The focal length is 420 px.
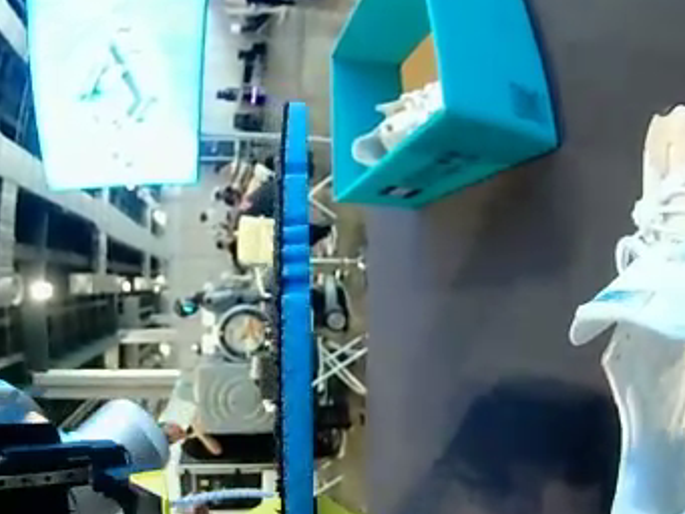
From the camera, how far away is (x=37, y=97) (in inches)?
46.93

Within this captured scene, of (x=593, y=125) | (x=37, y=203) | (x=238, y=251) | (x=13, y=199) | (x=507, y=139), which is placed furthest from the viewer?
(x=37, y=203)

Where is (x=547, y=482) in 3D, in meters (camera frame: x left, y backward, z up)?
(-0.225, -0.363, -0.224)

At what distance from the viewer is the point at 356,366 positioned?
9.918ft

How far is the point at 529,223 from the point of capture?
44.5 cm

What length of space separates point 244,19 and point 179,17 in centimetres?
533.2

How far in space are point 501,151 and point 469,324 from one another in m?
0.239

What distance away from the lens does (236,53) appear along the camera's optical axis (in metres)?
5.872

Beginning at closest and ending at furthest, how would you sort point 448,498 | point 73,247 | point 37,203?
point 448,498 < point 37,203 < point 73,247

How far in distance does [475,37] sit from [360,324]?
3.000m

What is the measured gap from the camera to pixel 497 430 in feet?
1.522

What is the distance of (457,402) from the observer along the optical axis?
56.1 cm

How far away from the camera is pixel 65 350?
5260 mm

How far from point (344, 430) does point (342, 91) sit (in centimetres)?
307.0

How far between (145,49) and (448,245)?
1.253m

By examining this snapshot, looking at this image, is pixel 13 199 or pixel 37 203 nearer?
pixel 13 199

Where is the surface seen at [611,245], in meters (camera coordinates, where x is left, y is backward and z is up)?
(-0.243, -0.329, 0.022)

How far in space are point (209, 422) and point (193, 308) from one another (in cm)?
99.4

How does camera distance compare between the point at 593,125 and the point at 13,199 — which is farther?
the point at 13,199

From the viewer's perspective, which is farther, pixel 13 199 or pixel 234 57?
pixel 234 57

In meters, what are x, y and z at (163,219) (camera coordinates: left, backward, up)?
(2.779, -6.262, 0.671)

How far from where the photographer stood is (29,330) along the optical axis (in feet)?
14.514

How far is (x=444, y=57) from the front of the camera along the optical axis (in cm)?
36.1
